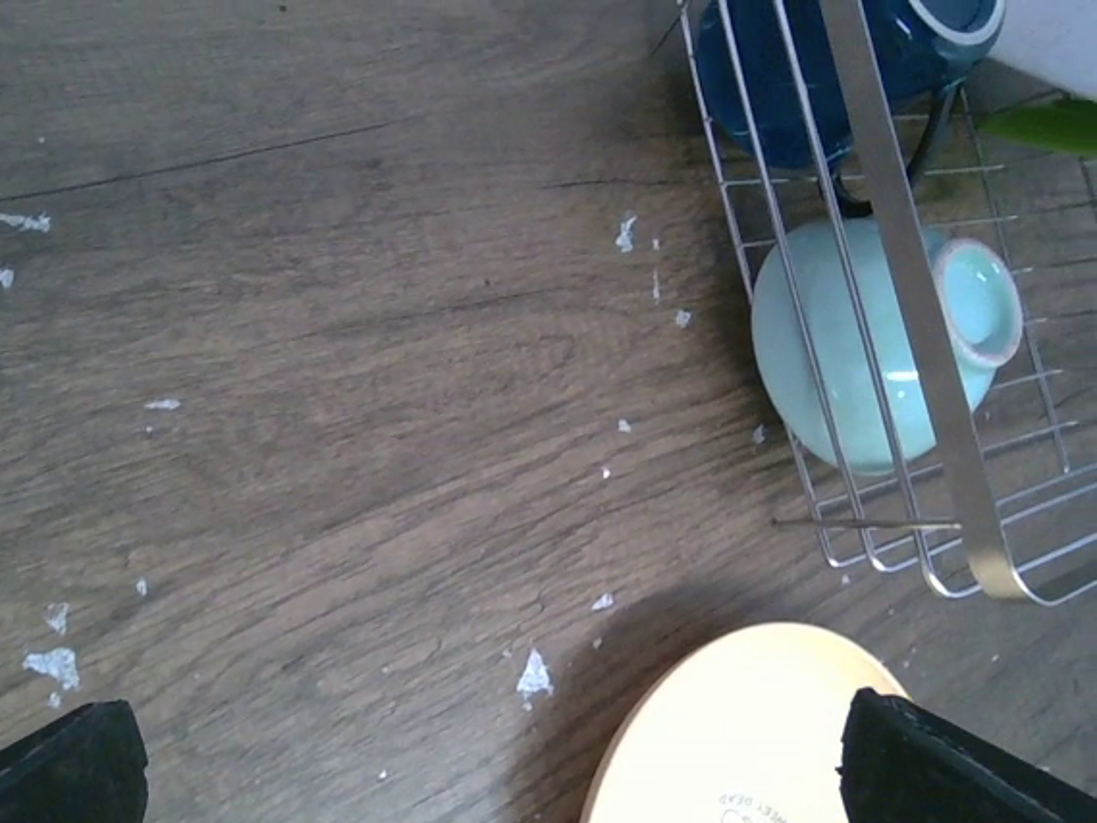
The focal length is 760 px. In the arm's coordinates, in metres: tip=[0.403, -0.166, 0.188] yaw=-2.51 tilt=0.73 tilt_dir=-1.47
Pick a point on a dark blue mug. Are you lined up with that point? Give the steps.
Dark blue mug: pixel (928, 39)
Where the gripper would land if lowered vertically: (277, 656)
Gap right in the image ~ 0.202 m
Gap up in the image ~ 0.215 m
Image right, in the arm's axes = (cos(yaw), sin(yaw)) = (cos(-2.51), sin(-2.51)) = (-0.807, -0.590)
Image up, in the arm's axes = (-sin(yaw), cos(yaw)) = (0.590, -0.807)
Move = gap right * image right + gap up * image up = 0.202 * (-0.807, -0.590) + 0.215 * (0.590, -0.807) = (-0.036, -0.293) m
Goal = tip + move = (0.403, -0.166) + (-0.036, -0.293) = (0.367, -0.459) m
Length of the move = sqrt((-0.036)**2 + (-0.293)**2) = 0.295 m
Lined up (within 0.02 m)? 0.295 >= 0.02, so no
